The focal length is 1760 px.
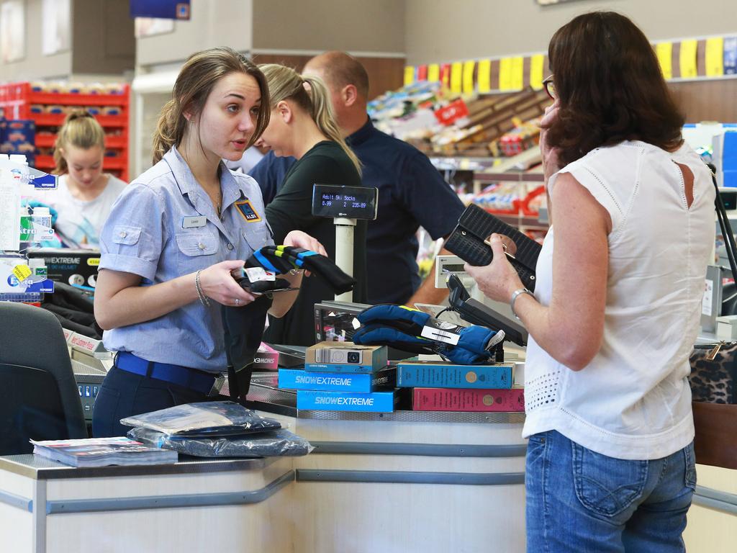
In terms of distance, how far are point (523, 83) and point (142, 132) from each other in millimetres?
7741

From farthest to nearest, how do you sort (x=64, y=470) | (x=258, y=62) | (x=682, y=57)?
(x=258, y=62), (x=682, y=57), (x=64, y=470)

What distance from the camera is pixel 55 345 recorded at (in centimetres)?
473

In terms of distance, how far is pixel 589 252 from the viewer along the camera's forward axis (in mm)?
3060

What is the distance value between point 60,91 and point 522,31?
5540 millimetres

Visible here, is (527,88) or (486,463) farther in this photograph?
(527,88)

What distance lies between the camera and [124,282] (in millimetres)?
4201

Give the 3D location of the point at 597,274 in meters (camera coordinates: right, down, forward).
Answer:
(0.40, 0.00, 3.07)

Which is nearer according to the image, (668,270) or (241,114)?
(668,270)

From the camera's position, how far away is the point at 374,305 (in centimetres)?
458

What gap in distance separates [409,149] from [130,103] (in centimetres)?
1363

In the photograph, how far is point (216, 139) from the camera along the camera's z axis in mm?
4369

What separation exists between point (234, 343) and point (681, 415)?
1.33 meters

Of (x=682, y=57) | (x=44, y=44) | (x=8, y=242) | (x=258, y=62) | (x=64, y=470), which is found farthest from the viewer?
(x=44, y=44)

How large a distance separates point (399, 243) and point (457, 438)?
2.87 meters

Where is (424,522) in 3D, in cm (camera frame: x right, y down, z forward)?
(14, 61, 439)

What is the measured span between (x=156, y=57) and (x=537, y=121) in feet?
27.7

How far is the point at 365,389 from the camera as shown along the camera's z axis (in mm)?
4326

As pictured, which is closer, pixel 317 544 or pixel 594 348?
pixel 594 348

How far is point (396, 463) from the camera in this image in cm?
441

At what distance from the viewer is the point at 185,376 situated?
4.34m

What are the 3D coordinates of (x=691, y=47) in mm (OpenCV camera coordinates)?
(2005, -1420, 10949)

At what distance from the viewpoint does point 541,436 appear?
3.31 m
